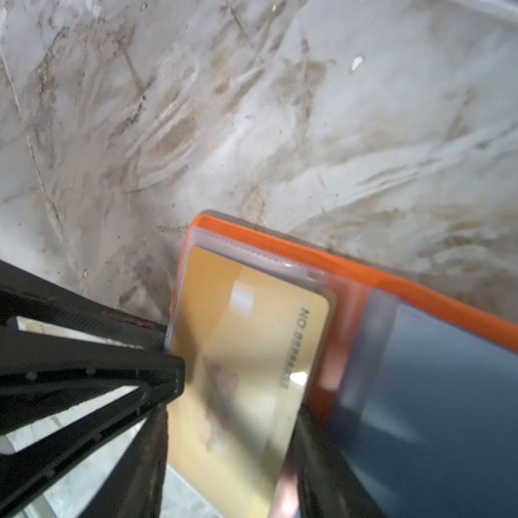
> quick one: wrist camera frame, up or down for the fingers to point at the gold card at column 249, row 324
up
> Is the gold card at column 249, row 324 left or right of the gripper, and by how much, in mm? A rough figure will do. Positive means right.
7
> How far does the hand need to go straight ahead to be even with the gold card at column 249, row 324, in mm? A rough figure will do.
15
